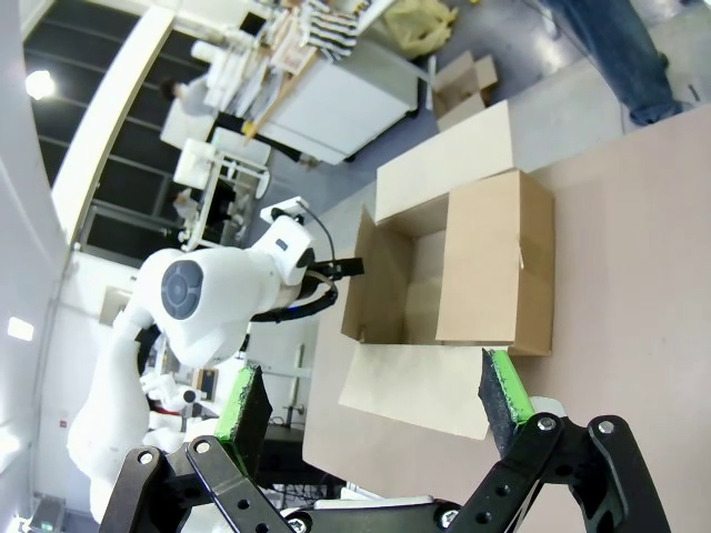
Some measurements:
For this image, determine the depth of the open box located at 493,267. (Unit: inches)
About 20.8 in.
For this image, determine the depth of point 67,72. (Unit: inches)
About 169.2 in.
For this image, determine the depth of point 580,391. (Unit: inches)
About 18.5 in.
For this image, determine the depth of point 428,52. (Unit: inches)
About 102.9 in.
